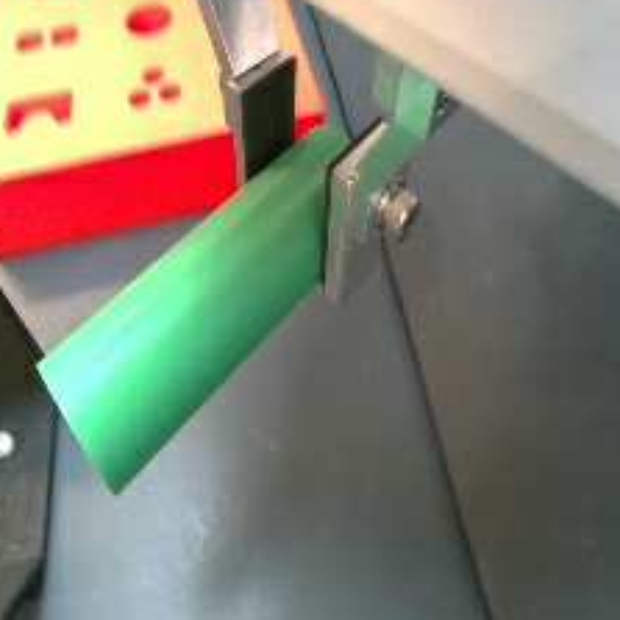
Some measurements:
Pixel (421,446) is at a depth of 23.9cm.
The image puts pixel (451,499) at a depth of 22.8cm.
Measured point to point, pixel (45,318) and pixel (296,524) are 18.3cm apart.
